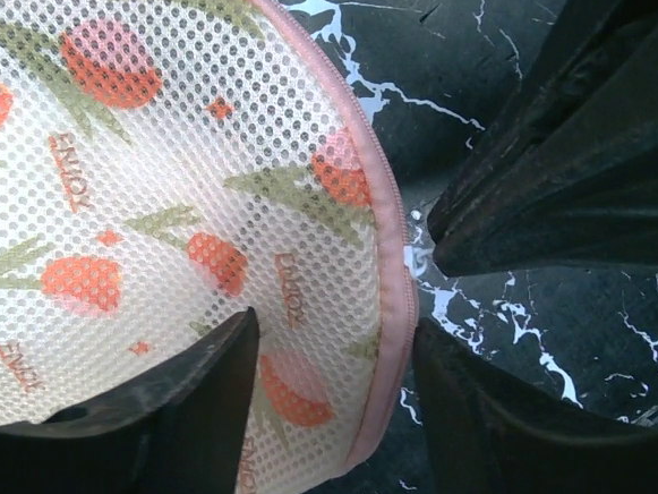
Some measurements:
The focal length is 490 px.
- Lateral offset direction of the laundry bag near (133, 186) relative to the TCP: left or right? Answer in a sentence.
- For alignment with the laundry bag near (133, 186), the direction of travel is left.
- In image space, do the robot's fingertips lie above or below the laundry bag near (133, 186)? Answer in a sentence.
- The robot's fingertips appear below the laundry bag near (133, 186) in the photo.
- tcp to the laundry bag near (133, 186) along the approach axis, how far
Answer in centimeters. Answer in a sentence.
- The fingertips would draw even with the laundry bag near (133, 186) after a forward move of 2.8 cm.
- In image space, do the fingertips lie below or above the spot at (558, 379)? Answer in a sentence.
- The fingertips appear above the spot at (558, 379) in the 2D image.
